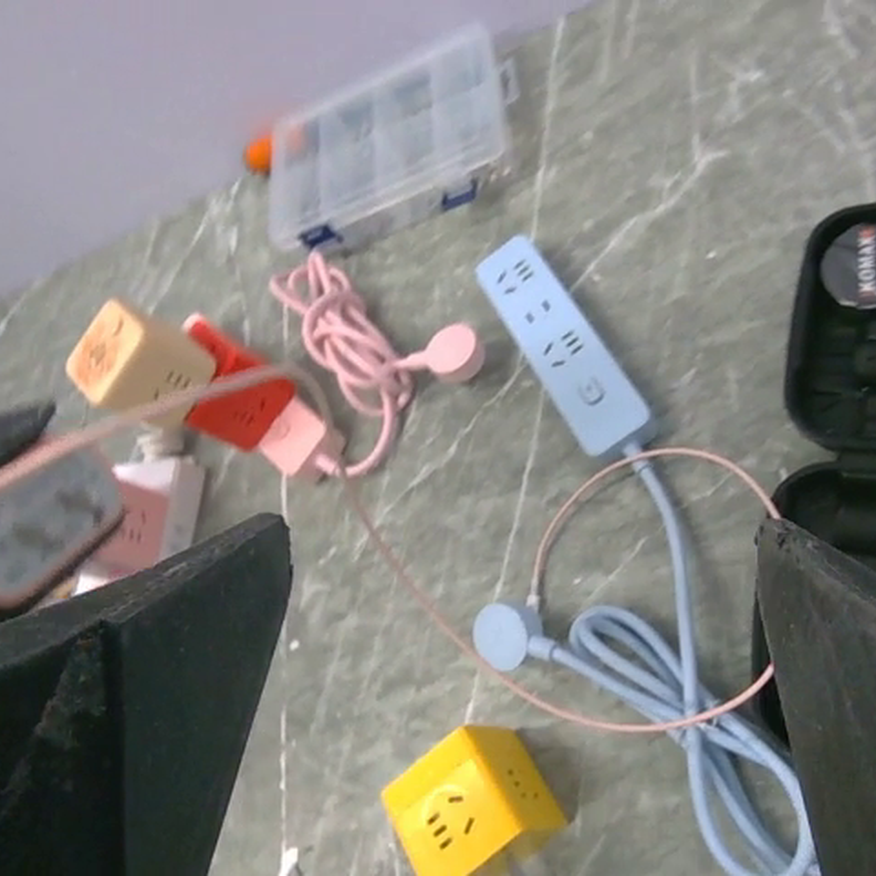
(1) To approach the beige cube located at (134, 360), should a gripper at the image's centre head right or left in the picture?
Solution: left
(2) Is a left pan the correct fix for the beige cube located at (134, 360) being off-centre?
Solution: yes
